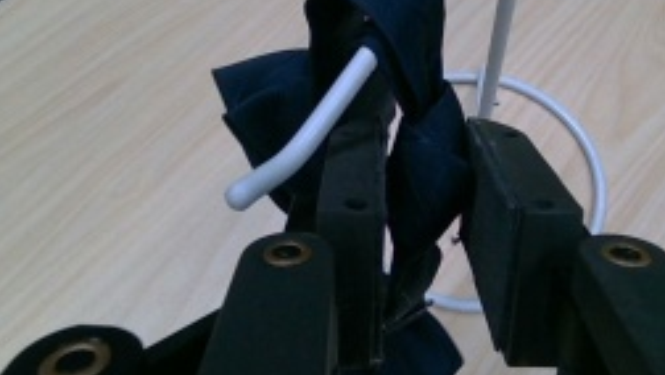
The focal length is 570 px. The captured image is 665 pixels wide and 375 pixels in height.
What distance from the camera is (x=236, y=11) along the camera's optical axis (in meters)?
0.365

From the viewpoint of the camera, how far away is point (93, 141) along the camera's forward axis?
1.094ft

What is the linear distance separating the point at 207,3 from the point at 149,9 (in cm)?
3.7

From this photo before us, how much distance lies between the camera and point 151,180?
31.8cm

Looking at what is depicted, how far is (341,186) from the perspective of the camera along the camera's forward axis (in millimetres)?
88

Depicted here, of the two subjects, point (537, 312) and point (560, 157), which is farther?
point (560, 157)

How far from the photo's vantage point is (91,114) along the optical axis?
13.44 inches

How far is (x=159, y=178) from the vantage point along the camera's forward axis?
1.043 feet

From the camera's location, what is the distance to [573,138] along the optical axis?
302mm

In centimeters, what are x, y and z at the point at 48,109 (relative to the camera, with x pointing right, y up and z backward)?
(-16.3, 4.6, -34.6)

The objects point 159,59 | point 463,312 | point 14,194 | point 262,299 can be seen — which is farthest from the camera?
point 159,59

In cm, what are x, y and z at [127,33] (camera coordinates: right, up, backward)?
(-12.6, 9.6, -36.6)

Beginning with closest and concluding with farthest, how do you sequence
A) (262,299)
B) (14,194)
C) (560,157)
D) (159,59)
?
(262,299)
(560,157)
(14,194)
(159,59)

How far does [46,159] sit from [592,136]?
30.1cm

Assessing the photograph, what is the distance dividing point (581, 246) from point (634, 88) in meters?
0.282

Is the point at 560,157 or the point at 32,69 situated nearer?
the point at 560,157

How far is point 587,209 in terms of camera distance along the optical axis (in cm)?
28.3

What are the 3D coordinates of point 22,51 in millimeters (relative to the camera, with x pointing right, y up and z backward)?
(-190, 84, -368)

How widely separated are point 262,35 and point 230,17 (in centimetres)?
2.7

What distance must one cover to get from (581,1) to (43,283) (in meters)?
0.343

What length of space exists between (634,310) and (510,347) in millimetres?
28

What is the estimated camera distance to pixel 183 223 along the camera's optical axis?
12.01 inches

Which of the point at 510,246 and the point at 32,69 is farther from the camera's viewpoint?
the point at 32,69
